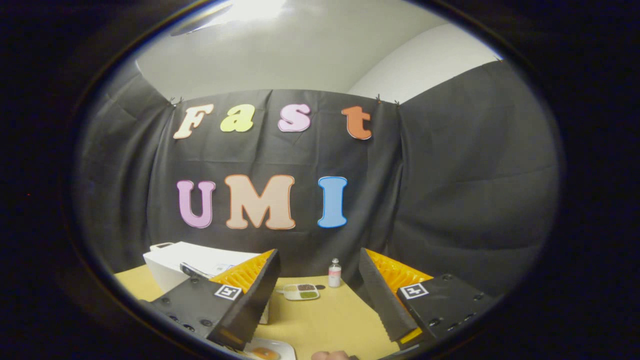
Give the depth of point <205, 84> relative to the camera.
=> about 130.6cm
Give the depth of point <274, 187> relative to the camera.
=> about 77.4cm
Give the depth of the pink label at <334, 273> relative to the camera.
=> about 65.3cm
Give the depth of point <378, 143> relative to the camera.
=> about 94.3cm
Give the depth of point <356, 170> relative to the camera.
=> about 89.6cm
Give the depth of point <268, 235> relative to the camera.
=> about 74.3cm
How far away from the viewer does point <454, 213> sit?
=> about 54.5cm
